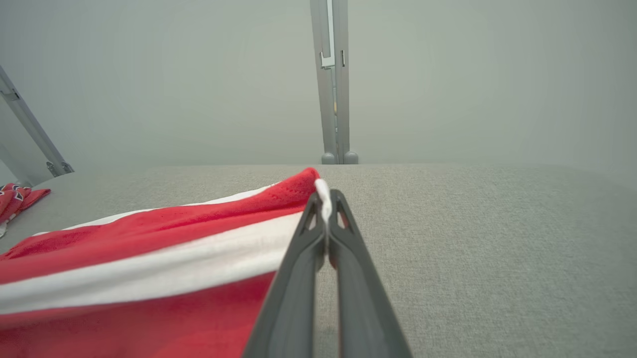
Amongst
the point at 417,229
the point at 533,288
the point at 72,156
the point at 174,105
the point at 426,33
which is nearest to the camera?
the point at 533,288

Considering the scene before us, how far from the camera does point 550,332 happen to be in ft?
0.570

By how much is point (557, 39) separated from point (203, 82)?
822 mm

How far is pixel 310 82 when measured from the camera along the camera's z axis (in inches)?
24.09

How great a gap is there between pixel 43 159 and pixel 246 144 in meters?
0.781

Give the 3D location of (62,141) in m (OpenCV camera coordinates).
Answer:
(-0.894, -0.129, 0.820)

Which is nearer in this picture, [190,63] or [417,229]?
[417,229]

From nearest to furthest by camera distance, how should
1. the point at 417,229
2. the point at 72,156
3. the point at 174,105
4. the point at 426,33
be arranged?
the point at 417,229, the point at 426,33, the point at 174,105, the point at 72,156

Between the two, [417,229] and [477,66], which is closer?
[417,229]

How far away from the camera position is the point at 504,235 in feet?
0.821

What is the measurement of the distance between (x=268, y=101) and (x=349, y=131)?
230 mm

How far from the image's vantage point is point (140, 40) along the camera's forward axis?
606mm

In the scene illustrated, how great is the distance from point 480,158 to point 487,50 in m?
0.272

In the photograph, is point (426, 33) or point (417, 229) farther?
point (426, 33)

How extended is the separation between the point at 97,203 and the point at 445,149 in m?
0.752

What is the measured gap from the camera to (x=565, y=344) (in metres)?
0.166

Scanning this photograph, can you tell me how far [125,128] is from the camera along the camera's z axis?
29.72 inches

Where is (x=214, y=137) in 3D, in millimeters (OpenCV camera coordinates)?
(-308, -120, 730)

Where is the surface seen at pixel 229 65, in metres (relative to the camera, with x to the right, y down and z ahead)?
(-0.222, -0.283, 0.612)

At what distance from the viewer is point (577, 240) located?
239 millimetres

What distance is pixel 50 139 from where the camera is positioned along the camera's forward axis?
820 millimetres

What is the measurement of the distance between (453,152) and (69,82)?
112.4 cm

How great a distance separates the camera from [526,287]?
0.204 meters
